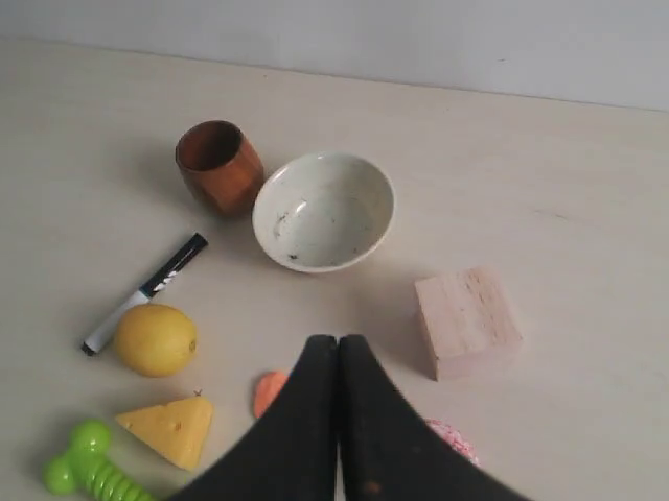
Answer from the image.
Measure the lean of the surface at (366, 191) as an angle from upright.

roughly 32 degrees

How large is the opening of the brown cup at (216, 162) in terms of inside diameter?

roughly 6.0 centimeters

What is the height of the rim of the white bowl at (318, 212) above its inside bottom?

roughly 4.4 centimeters

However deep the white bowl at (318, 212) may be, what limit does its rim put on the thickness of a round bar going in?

roughly 11.9 centimeters

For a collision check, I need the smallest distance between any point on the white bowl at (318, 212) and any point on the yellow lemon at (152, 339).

roughly 8.4 centimeters

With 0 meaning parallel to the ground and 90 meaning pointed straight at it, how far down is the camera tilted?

roughly 59 degrees

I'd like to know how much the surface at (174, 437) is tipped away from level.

roughly 7 degrees

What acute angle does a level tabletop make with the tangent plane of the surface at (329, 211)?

roughly 9 degrees

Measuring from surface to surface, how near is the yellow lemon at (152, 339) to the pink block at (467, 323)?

roughly 18.5 centimeters

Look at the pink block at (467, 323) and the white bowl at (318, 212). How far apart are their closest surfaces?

roughly 5.3 centimeters

